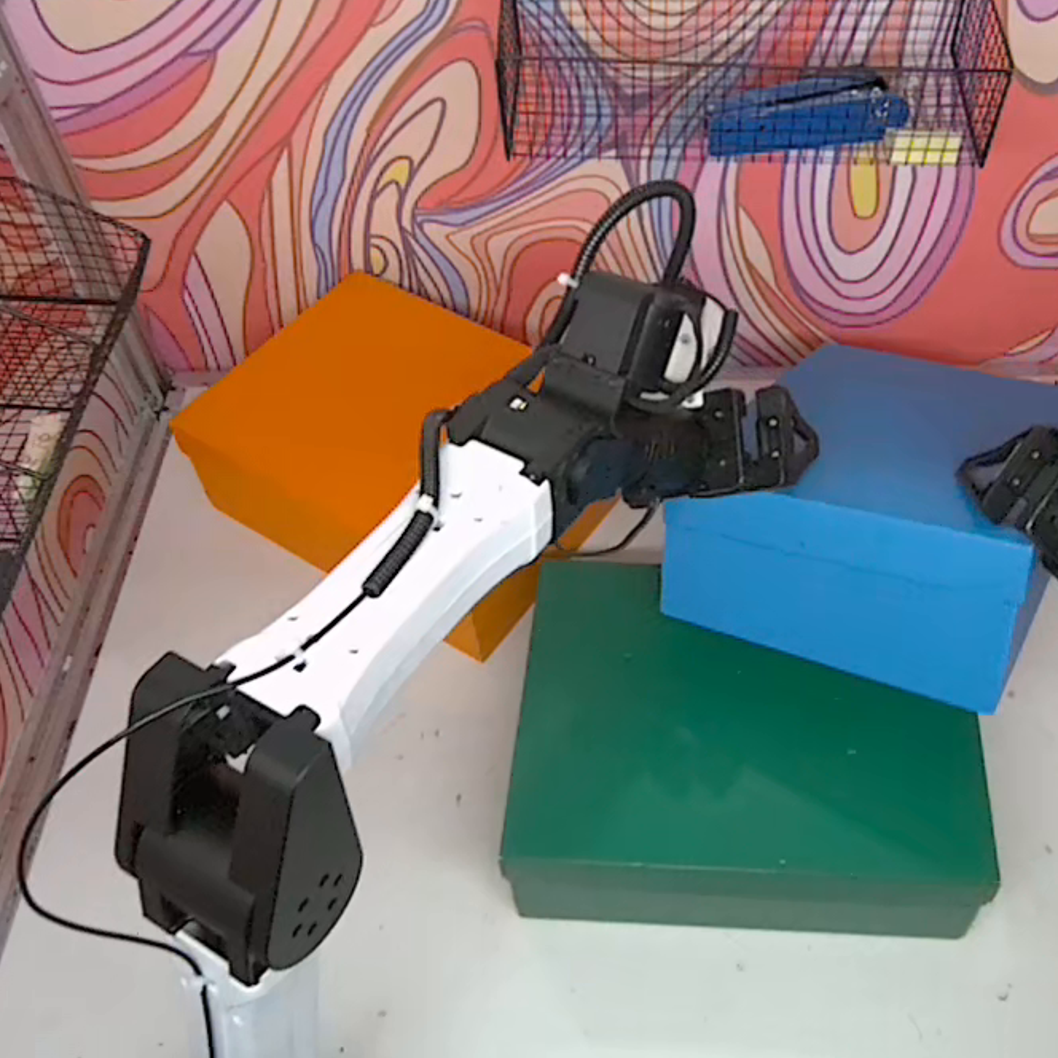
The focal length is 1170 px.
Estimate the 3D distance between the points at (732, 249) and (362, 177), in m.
0.36
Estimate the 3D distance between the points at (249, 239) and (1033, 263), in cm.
77.2
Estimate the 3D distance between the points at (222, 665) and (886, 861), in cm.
46.9
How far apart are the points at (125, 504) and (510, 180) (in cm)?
51.1
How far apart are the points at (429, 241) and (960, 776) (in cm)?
70.2
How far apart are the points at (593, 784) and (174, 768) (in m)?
0.37
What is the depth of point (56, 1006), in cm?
83.6
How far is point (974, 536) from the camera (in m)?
0.72
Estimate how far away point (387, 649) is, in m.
0.52
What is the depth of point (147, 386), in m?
1.23
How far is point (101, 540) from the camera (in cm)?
115.1
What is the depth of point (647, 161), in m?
1.08
